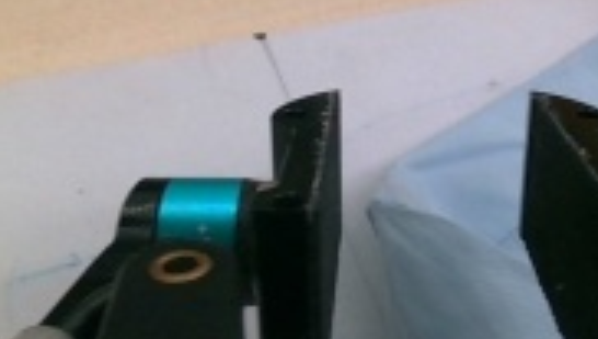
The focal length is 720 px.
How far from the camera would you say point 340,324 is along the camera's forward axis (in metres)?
0.14

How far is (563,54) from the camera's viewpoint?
184 millimetres

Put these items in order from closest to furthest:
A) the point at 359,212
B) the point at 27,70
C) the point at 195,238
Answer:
the point at 195,238 < the point at 359,212 < the point at 27,70

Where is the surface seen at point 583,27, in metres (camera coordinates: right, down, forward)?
(0.079, -0.039, 0.190)

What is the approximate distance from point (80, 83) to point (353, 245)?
2.83 inches

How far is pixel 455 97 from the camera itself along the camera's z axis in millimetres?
173

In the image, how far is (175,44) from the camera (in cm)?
19.7

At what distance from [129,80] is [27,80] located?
2.2cm

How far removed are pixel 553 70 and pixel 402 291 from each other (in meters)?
0.09

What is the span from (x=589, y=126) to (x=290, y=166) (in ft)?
0.13

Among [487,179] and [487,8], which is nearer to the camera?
[487,179]

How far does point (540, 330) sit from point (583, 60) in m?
0.10

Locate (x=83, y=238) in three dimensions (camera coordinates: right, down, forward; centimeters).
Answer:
(-4.2, 1.3, 14.6)

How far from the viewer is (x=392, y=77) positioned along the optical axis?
174 mm

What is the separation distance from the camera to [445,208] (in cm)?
15.3

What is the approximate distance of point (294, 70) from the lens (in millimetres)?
173

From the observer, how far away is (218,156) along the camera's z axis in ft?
0.52

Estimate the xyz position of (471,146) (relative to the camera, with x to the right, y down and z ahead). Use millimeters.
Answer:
(40, -5, 164)

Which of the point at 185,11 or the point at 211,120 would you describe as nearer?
the point at 211,120

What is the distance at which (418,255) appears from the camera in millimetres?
116

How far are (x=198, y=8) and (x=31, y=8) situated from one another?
0.04 m

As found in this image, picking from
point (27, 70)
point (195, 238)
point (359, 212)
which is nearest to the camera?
point (195, 238)

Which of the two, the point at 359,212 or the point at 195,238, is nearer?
the point at 195,238
